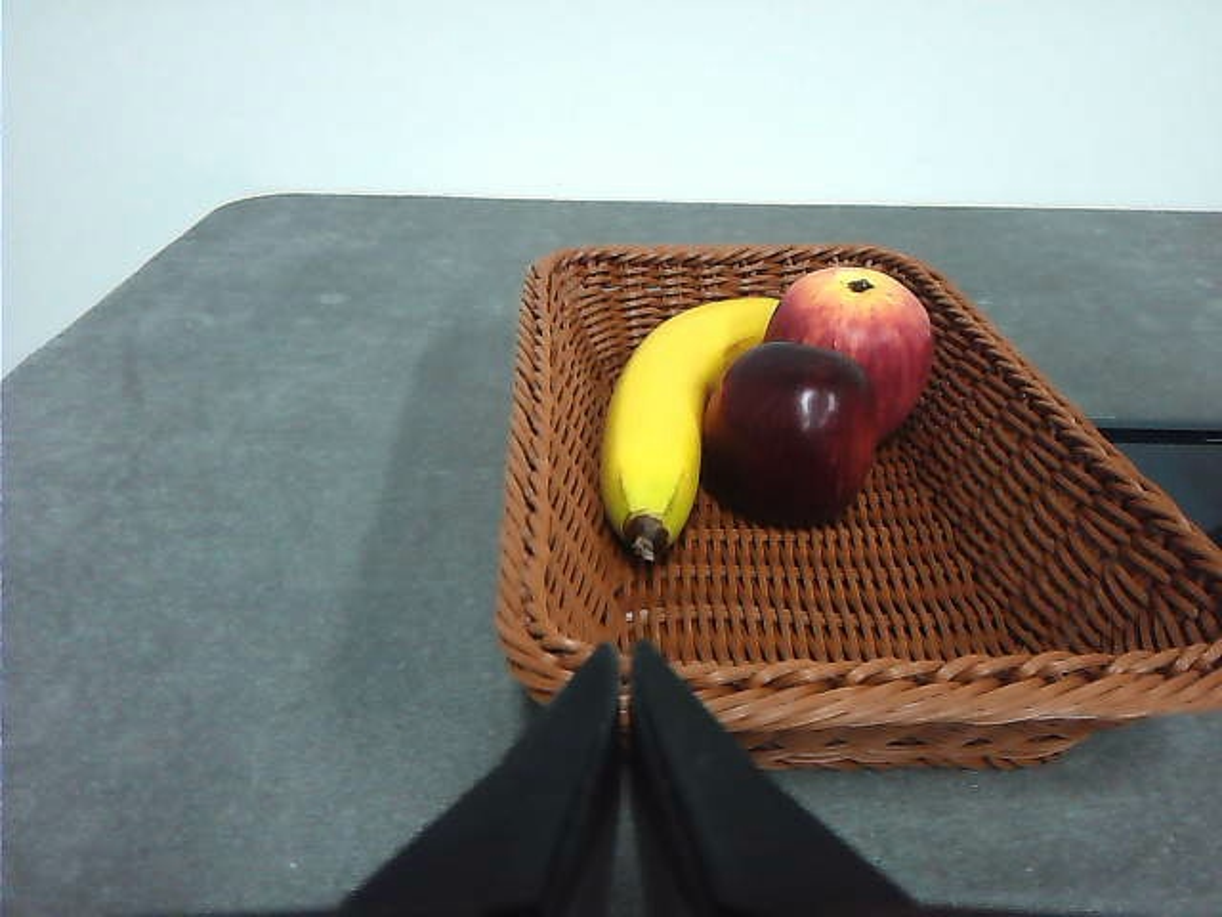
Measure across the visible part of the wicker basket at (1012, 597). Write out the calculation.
Actual size ≈ 19.5 cm
Edge pixels: (505, 505), (1175, 505)
Apparent size = 1175 - 505 = 670 px
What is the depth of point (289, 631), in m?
0.290
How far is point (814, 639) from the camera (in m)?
0.280
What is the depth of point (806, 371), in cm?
30.7
